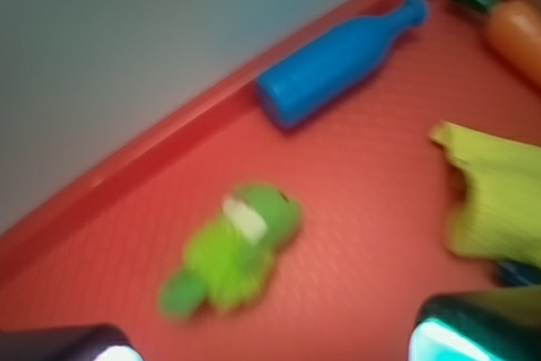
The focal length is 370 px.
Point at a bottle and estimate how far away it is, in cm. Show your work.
Location: (347, 54)
Opposite edges: (328, 31), (361, 79)
Apparent span = √((361 - 328)² + (79 - 31)²) = 58 px
Physical span ≈ 3.1 cm
Depth = focal length · physical span / apparent span = 370 · 3.1 / 58 = 19.8 cm
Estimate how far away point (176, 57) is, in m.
0.174
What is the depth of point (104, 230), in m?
0.194
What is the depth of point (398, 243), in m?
0.184
